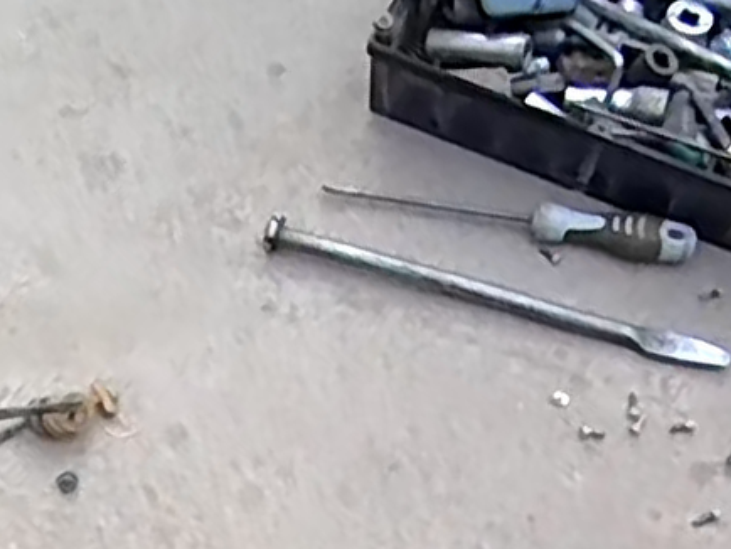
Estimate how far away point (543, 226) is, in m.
0.695
